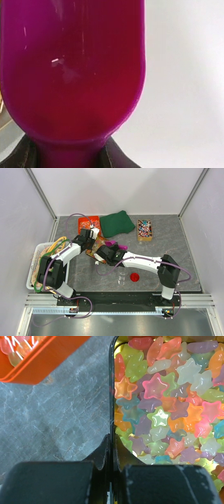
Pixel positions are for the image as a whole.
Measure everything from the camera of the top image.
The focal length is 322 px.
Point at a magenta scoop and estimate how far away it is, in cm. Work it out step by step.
Position in the image: (73, 29)
Endpoints: (0, 86), (143, 86)
Span in pixels = 143 - 0 = 143 px
True span ~ 4.9 cm
Depth = focal length * true span / span in pixels = 322 * 4.9 / 143 = 11.0 cm
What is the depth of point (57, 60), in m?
0.109
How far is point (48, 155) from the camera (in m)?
0.114
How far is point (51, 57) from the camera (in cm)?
10.9
